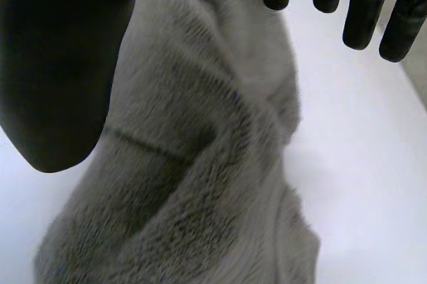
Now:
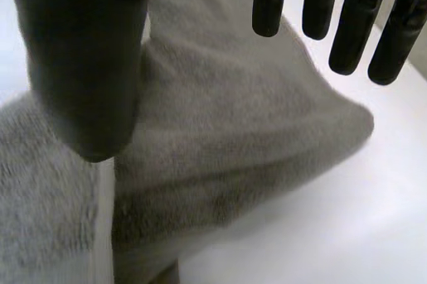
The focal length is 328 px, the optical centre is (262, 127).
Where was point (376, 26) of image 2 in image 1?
hidden
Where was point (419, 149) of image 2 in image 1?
[412, 180]
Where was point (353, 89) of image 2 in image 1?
[362, 106]
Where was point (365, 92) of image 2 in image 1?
[372, 112]
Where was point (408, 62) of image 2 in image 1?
[416, 95]
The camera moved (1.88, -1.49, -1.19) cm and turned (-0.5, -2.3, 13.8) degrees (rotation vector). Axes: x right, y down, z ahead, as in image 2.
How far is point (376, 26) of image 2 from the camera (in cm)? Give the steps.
Same point in image 1: hidden, so can't triangulate
Depth ≈ 69.0 cm
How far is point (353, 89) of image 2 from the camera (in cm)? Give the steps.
Same point in image 1: (362, 106)
Lens distortion: small
With the camera's turn undone = (362, 106) rotated by (0.5, 2.3, -13.8) degrees = (368, 78)
Parallax in x = 368 - 353 = 15 px
Pixels from centre = 368 - 262 = 106 px
Depth = (focal length · move right - pixels from centre · move ahead) / parallax = (328 · 1.88 - 106 · (-1.19)) / 15 = (616.64 - (-126.14)) / 15 = 742.78 / 15 = 49.5 cm
